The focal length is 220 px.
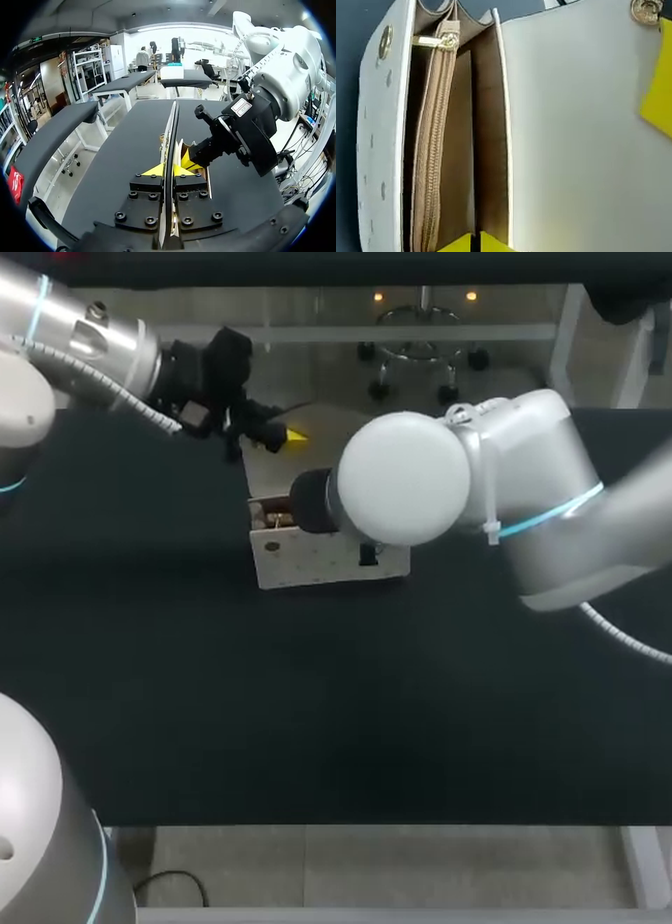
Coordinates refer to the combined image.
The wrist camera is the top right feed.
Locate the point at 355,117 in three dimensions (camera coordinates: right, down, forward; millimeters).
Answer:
(-126, -11, 157)

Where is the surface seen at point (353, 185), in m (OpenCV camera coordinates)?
(-0.126, 0.048, 0.148)

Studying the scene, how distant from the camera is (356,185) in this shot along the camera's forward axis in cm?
14.9

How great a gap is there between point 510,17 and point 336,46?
1.023 ft

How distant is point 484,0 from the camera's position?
1.049 feet

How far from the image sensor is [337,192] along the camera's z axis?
5.32 inches

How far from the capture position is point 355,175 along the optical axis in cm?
15.0

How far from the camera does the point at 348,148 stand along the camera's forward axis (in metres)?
0.148

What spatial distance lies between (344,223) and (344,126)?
8.5 cm

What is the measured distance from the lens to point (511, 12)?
0.383m

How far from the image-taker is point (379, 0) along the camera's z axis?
0.176m

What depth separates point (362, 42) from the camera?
6.44 inches

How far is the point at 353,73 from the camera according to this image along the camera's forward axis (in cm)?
15.7

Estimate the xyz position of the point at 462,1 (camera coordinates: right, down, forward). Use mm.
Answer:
(-53, -184, 279)
